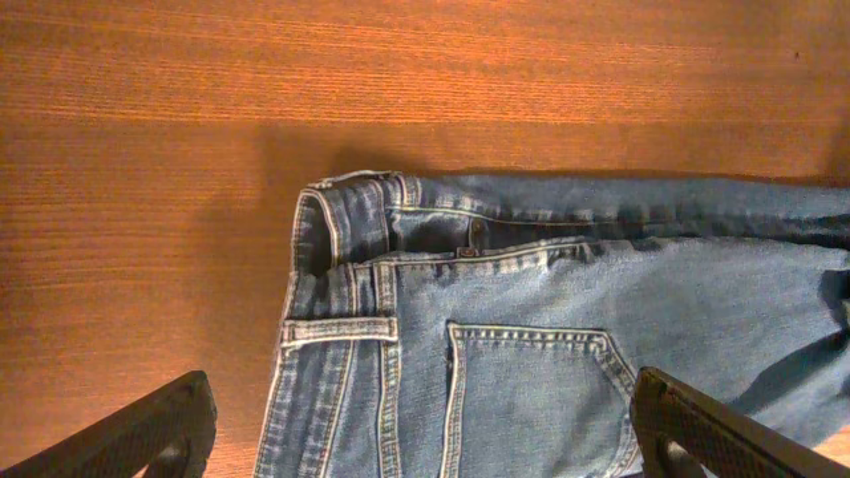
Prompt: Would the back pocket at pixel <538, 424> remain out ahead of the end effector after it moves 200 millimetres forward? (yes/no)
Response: No

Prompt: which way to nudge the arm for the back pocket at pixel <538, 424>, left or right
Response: Right

